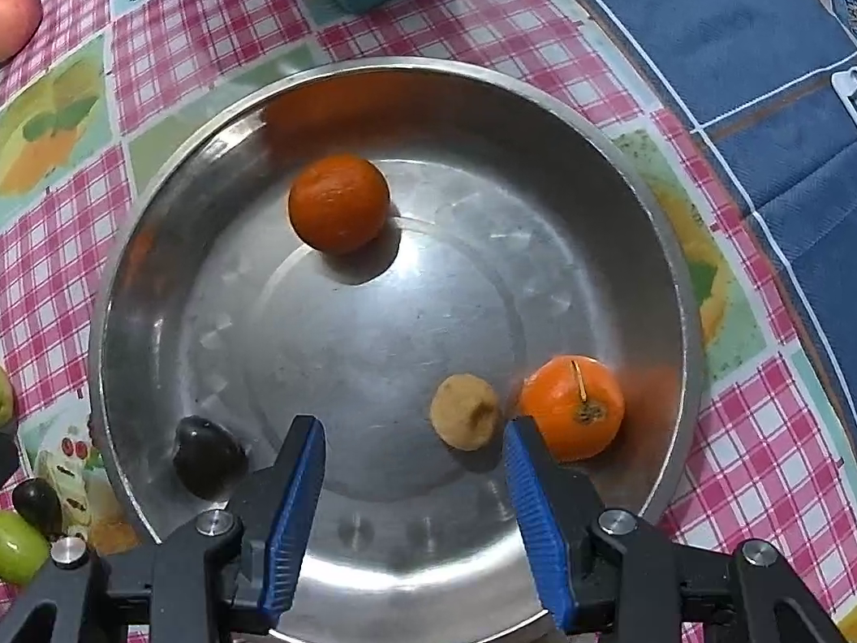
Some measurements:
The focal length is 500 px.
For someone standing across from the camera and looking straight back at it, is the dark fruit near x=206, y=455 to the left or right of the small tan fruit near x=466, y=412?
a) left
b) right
b
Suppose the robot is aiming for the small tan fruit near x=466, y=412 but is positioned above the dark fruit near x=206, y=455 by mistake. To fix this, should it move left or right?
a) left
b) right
b
